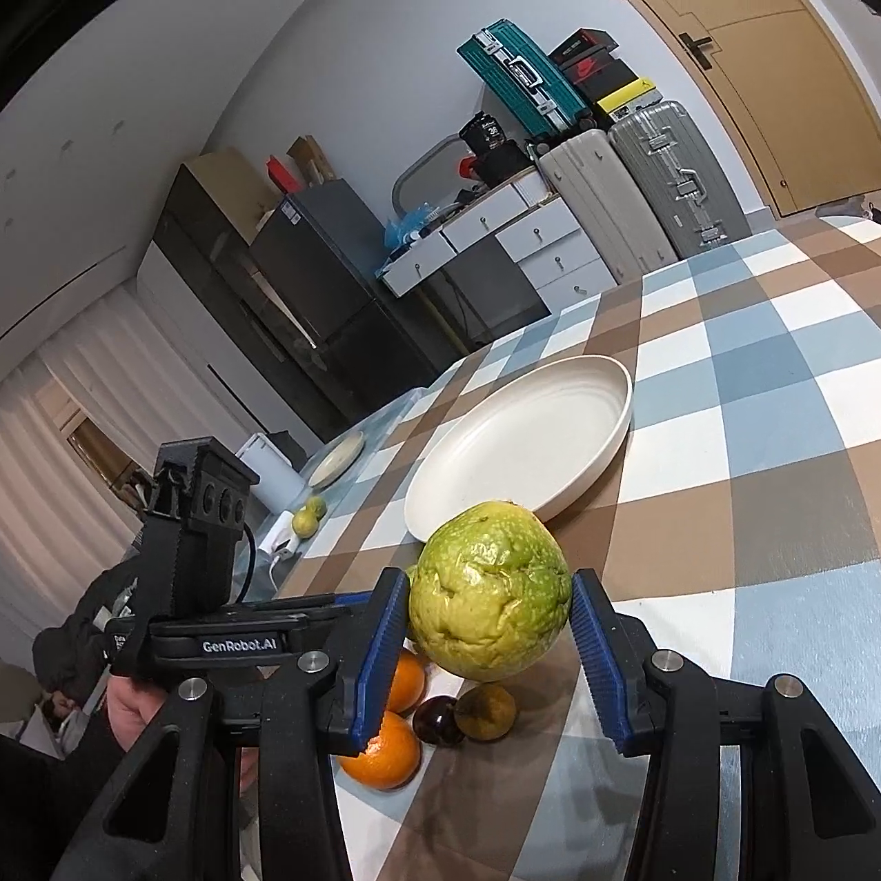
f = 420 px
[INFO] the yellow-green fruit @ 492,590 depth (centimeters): 10
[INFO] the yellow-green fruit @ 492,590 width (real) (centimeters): 5
